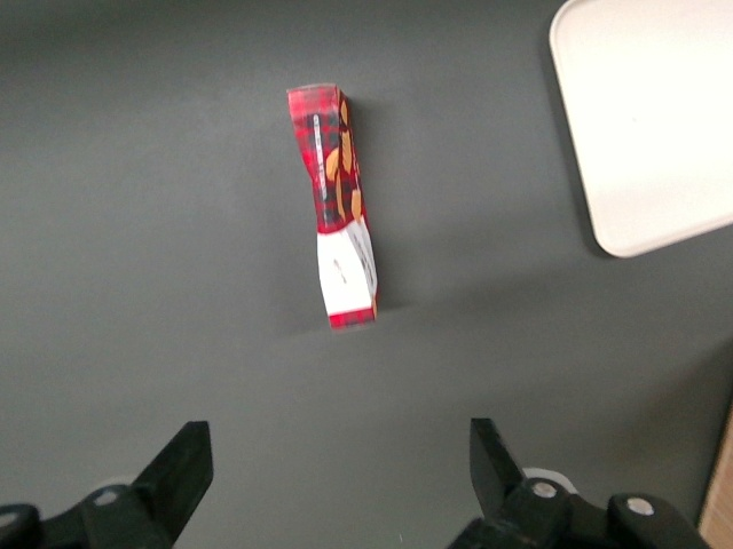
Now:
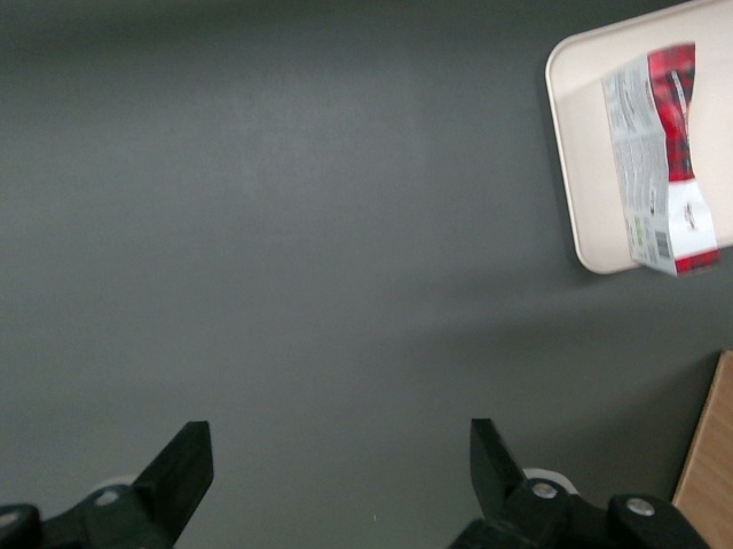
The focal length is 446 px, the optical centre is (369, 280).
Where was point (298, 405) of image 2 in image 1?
[306, 431]
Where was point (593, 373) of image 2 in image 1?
[619, 362]
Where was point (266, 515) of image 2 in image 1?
[284, 548]
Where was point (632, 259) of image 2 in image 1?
[652, 239]
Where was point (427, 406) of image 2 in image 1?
[446, 417]
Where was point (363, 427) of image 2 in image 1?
[379, 446]
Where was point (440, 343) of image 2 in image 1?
[454, 349]
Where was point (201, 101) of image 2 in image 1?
[158, 106]
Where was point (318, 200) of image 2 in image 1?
[306, 208]
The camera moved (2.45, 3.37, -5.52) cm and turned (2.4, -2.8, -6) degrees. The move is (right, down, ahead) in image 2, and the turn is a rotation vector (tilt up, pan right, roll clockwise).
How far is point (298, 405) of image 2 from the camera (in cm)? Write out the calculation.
In image 1: (306, 431)
Lens distortion: small
Corrected for the turn = (306, 431) rotated by (-2.4, 2.8, 6) degrees = (311, 445)
Parallax in y = 445 - 405 = 40 px
Pixels from centre = 445 - 280 = 165 px
Depth = (focal length × move down - pixels from centre × move ahead) / parallax = (446 × 3.37 - 165 × (-5.52)) / 40 = (1503.02 - (-910.8)) / 40 = 2413.82 / 40 = 60.3 cm
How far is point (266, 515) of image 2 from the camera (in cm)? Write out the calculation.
In image 1: (284, 548)
Lens distortion: small
Corrected for the turn = (284, 548) rotated by (-2.4, 2.8, 6) degrees = (276, 562)
Parallax in y = 562 - 515 = 47 px
Pixels from centre = 562 - 280 = 282 px
Depth = (focal length × move down - pixels from centre × move ahead) / parallax = (446 × 3.37 - 282 × (-5.52)) / 47 = (1503.02 - (-1556.64)) / 47 = 3059.66 / 47 = 65.1 cm
